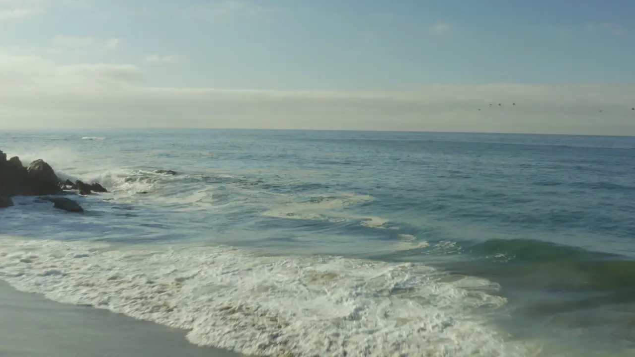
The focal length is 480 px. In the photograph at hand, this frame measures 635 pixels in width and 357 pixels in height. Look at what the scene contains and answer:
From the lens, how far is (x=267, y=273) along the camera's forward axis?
9.42 m

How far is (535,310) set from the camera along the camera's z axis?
26.3 ft

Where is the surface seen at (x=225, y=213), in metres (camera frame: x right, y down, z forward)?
(-3.33, 1.26, 17.20)

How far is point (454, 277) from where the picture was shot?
970 cm

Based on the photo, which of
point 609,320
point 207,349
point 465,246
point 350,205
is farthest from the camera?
point 350,205

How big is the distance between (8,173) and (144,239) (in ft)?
40.5

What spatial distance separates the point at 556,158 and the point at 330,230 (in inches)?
1852

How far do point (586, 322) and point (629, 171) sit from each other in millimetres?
35664

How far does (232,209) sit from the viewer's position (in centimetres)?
1803

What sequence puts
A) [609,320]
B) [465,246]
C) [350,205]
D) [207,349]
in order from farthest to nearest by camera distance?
[350,205]
[465,246]
[609,320]
[207,349]

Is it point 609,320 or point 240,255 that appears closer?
point 609,320

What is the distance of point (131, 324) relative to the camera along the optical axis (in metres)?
6.91

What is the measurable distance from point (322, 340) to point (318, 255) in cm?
469

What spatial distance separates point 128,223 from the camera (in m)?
15.2

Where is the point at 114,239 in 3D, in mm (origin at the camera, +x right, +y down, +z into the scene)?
(-5434, 1624, 12759)

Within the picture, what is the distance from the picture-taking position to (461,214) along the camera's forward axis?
17.6 meters

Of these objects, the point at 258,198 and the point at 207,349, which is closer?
the point at 207,349

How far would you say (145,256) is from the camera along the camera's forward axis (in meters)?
10.7

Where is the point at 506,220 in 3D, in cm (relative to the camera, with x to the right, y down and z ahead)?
(655, 145, 1656)

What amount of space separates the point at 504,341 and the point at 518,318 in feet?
3.71

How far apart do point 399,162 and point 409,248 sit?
3327 cm

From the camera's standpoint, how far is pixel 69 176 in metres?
28.3

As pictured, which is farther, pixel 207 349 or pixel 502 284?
pixel 502 284
